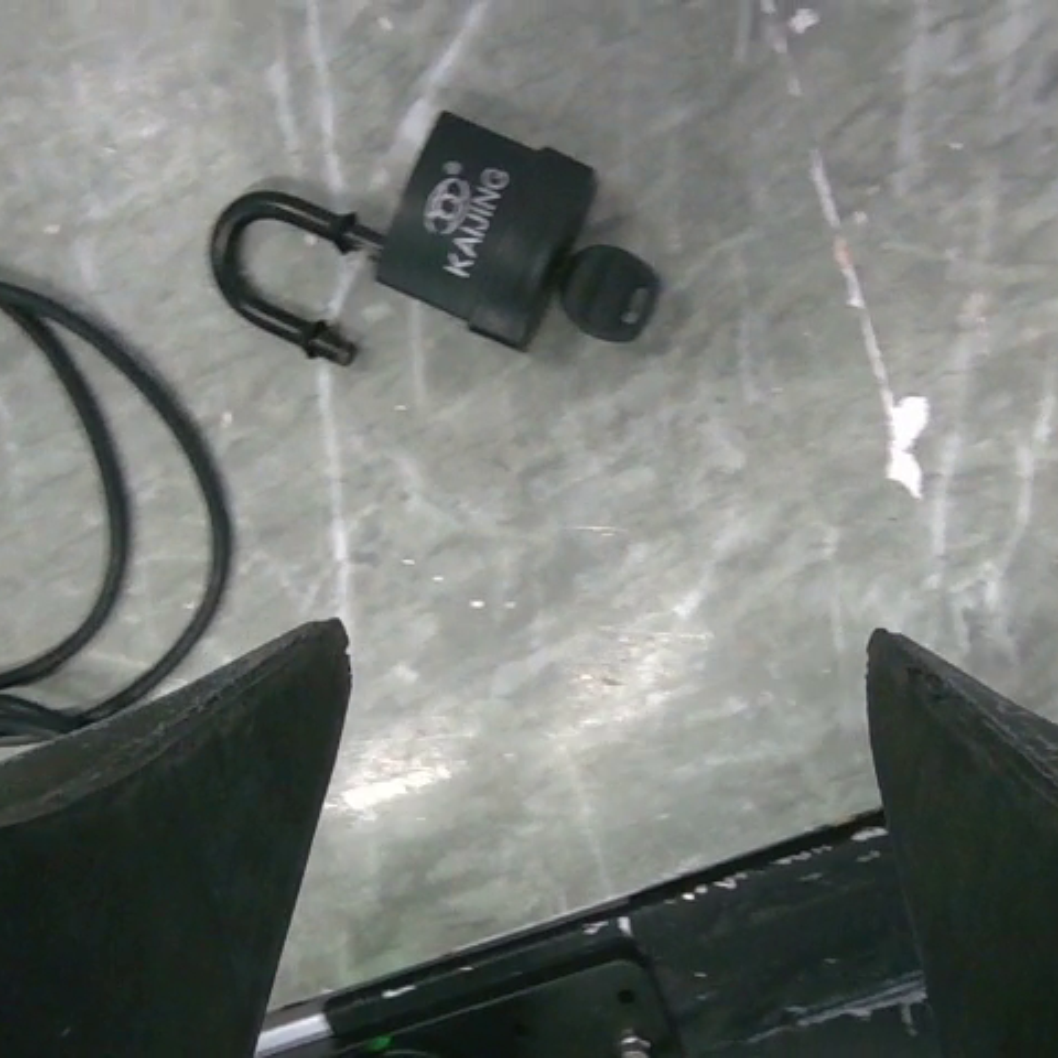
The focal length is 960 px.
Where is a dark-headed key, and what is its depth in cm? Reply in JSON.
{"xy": [607, 289], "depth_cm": 28.0}
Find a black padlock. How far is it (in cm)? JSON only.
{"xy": [488, 225], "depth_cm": 26.8}
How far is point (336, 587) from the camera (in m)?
0.314
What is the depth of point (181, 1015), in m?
0.097
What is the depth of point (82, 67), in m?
0.281
